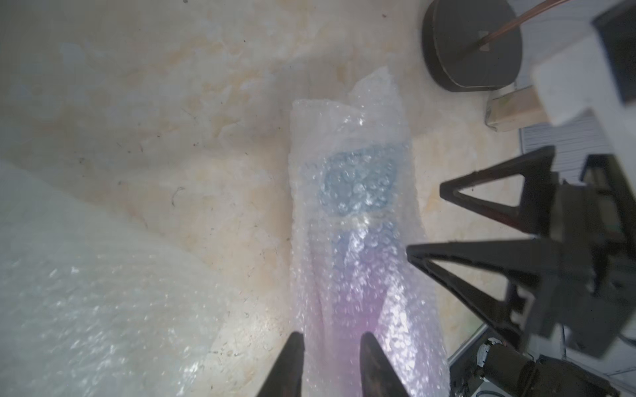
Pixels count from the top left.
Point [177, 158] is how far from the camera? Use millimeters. 183 mm
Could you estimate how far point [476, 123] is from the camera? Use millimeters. 371 mm
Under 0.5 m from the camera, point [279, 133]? yes
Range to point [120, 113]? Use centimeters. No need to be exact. 17 cm
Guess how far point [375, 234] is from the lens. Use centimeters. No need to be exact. 16 cm
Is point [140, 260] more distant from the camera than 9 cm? yes
